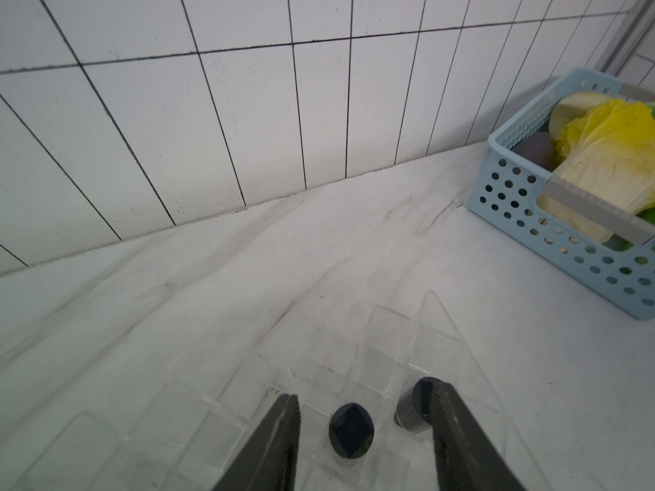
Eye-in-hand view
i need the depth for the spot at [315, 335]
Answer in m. Close to 0.222 metres.
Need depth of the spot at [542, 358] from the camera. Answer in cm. 21.0 centimetres.
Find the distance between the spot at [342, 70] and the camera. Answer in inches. 10.8 inches, roughly.
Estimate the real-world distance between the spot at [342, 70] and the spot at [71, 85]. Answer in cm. Approximately 21.4 centimetres.
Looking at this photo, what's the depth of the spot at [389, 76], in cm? Its depth is about 29.7 centimetres.
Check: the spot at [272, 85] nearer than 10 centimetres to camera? No
